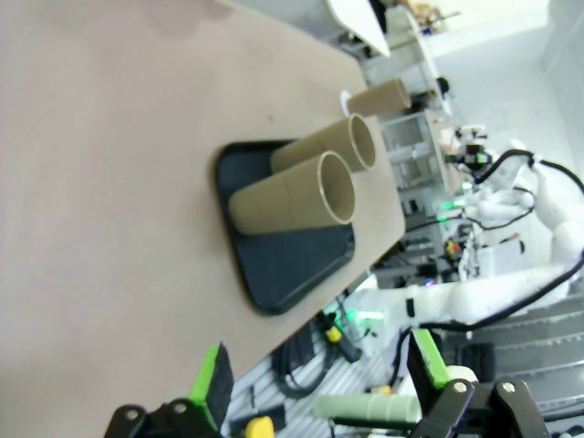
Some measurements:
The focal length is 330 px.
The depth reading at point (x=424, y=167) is 286.3 cm.
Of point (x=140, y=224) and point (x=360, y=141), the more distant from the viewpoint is point (x=360, y=141).
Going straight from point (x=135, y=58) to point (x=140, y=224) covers 21.6 cm.
